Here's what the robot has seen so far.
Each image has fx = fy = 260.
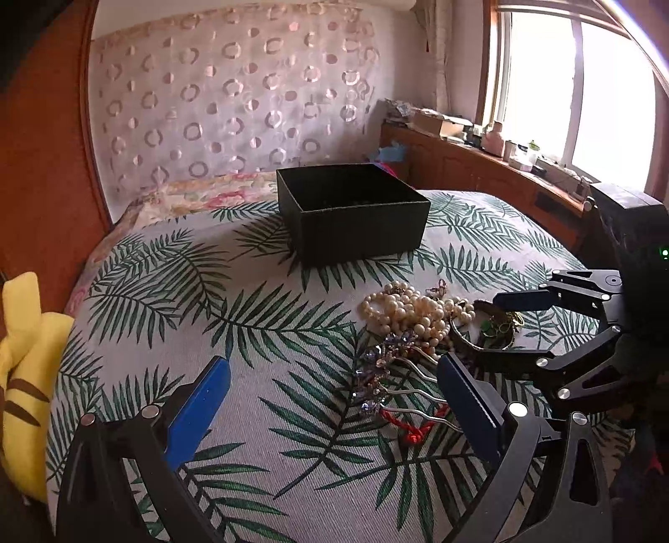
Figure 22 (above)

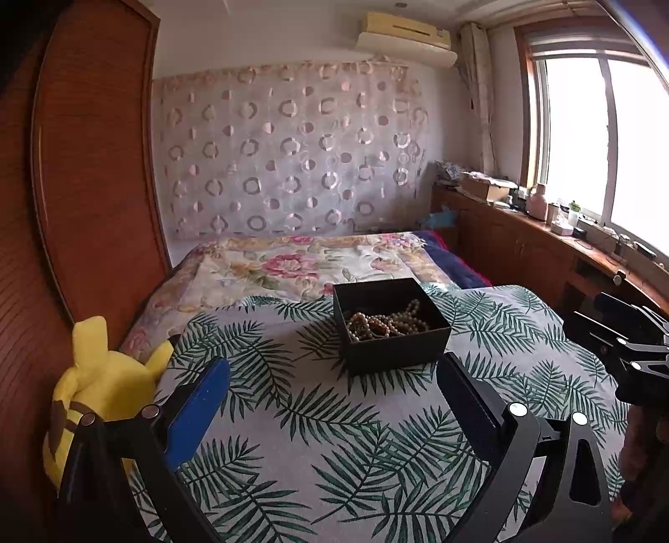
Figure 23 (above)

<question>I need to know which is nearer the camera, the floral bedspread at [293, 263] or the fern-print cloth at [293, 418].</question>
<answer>the fern-print cloth</answer>
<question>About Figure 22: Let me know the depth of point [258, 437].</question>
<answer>0.12 m</answer>
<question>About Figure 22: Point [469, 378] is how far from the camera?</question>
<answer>0.08 m</answer>
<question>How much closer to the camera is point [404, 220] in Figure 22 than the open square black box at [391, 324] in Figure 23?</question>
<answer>0.11 m</answer>
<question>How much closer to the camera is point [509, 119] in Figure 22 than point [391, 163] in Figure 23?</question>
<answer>0.65 m</answer>
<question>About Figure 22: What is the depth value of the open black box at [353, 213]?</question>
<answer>0.20 m</answer>
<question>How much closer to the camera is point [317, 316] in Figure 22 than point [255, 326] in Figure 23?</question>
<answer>0.19 m</answer>
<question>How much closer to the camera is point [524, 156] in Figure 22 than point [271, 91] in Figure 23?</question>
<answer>0.42 m</answer>
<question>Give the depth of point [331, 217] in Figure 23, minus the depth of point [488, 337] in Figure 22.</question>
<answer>1.96 m</answer>
